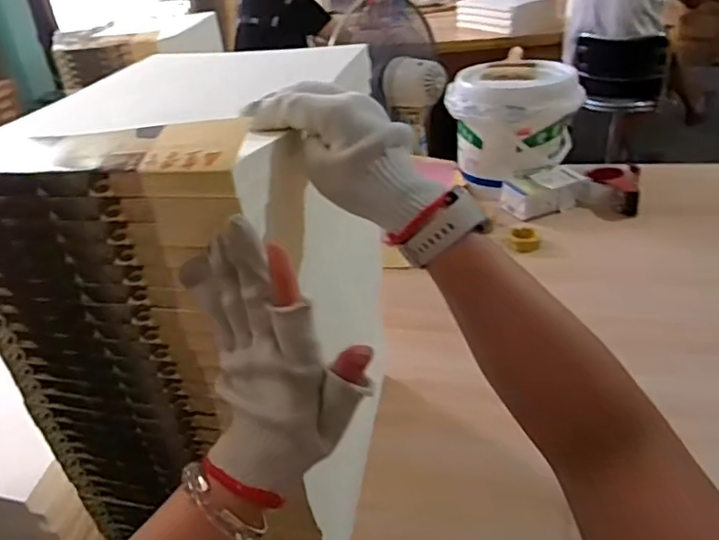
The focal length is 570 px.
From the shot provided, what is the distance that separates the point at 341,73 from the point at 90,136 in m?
0.229

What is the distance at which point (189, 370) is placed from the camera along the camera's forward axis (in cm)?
41.3

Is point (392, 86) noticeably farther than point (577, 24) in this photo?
No

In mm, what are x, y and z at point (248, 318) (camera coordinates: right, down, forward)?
(-68, 29, 337)

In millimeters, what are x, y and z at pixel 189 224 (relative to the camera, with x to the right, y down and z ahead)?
(-106, -28, 343)

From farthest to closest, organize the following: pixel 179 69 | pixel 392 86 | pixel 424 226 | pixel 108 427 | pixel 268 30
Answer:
pixel 268 30, pixel 392 86, pixel 179 69, pixel 108 427, pixel 424 226

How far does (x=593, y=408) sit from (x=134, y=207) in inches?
12.21

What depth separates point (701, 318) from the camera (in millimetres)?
1173

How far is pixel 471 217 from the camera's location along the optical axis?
38.9 cm

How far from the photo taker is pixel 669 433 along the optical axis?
14.66 inches

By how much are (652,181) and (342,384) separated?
1.155 m

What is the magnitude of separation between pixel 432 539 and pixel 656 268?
85.1 centimetres

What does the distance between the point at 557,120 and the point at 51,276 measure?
44.42 inches

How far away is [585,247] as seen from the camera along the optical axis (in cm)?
130.7

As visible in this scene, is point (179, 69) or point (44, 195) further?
point (179, 69)

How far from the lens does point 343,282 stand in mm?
976

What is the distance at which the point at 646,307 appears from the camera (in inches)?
48.90

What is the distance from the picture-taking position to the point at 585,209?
51.08 inches

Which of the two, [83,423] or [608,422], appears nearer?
[608,422]

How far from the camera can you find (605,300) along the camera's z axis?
130.3cm

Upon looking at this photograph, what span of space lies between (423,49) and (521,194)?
23.44 inches

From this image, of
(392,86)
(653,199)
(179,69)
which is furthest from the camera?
(392,86)

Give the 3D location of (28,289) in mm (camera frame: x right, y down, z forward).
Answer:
(-252, 15, 405)
